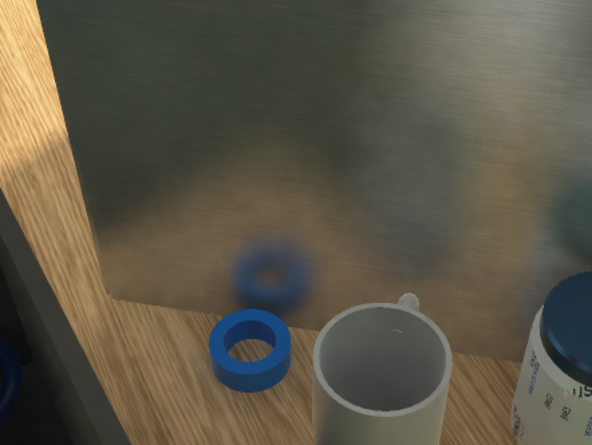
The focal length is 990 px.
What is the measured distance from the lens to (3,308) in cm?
58.1

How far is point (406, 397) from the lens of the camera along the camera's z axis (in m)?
0.561

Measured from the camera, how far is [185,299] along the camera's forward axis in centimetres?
64.4

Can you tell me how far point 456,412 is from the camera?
0.594 meters

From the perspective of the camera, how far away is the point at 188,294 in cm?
64.0

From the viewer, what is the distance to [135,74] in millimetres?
516

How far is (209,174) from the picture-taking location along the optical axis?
0.557 metres

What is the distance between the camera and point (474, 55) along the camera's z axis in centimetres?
46.1

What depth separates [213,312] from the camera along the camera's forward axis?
648 mm

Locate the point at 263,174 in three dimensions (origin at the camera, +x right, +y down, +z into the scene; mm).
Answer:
(-18, -26, 548)

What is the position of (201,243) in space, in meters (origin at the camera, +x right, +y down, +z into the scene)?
(-0.057, 0.013, 0.601)
